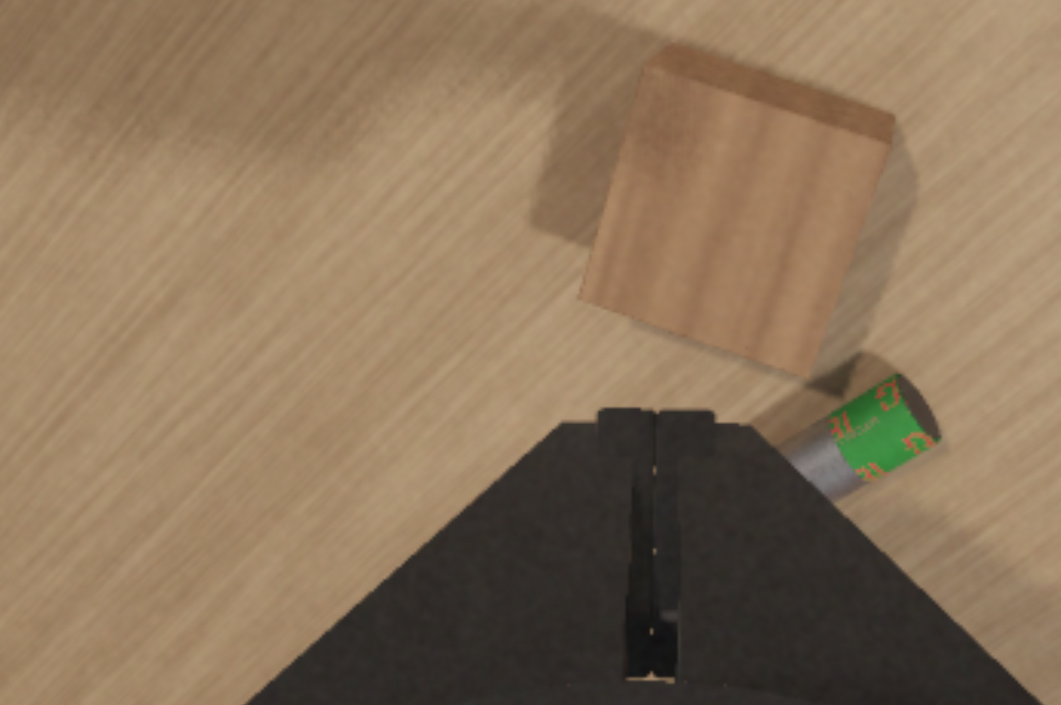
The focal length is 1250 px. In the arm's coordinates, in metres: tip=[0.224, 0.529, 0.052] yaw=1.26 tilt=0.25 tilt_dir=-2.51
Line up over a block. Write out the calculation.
Block: at (734, 206)
Going straight down, the gripper lands at: (756, 222)
Gap right in the image ~ -0.004 m
Gap up in the image ~ 0.003 m
Image right, in the arm's axes = (cos(yaw), sin(yaw)) = (cos(1.26), sin(1.26)) = (0.306, 0.952)
Image up, in the arm's axes = (-sin(yaw), cos(yaw)) = (-0.952, 0.306)
Move = gap right * image right + gap up * image up = -0.004 * (0.306, 0.952) + 0.003 * (-0.952, 0.306) = (-0.004, -0.003) m
New position = tip + move = (0.224, 0.529) + (-0.004, -0.003) = (0.220, 0.526) m
Distance to move = sqrt((-0.004)**2 + (-0.003)**2) = 0.005 m
Lined up before the move (within 0.02 m)? 0.005 < 0.02, so yes
